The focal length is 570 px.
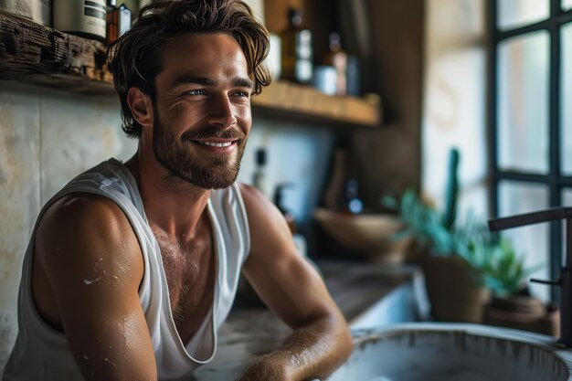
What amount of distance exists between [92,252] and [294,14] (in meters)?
1.23

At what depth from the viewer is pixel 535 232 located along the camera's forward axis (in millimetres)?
2041

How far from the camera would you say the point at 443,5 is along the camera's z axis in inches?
82.6

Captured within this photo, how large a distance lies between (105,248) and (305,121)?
1.38 meters

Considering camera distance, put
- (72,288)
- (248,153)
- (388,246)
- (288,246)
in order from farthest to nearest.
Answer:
(388,246)
(248,153)
(288,246)
(72,288)

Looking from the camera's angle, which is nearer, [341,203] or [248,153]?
[248,153]

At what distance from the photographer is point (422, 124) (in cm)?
213

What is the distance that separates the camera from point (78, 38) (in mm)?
854

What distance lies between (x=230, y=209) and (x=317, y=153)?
120 centimetres

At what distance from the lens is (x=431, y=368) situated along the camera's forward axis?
108 cm

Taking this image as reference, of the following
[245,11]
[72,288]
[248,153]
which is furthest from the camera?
[248,153]

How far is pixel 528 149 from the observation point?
2.04 meters

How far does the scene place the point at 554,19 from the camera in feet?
5.98

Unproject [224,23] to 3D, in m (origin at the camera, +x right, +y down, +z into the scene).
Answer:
(-0.09, -0.24, 0.84)

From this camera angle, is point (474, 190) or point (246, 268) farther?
point (474, 190)

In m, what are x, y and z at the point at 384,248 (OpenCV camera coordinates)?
(0.35, 0.20, 2.03)

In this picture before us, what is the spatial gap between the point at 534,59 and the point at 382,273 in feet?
2.99

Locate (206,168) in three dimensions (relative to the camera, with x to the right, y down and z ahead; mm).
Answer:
(-113, -31, 819)

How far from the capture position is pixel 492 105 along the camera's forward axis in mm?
2197

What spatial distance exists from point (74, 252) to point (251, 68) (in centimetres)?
40

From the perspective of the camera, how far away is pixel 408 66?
216 centimetres

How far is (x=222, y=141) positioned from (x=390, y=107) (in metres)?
1.50

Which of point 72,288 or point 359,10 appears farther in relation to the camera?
point 359,10
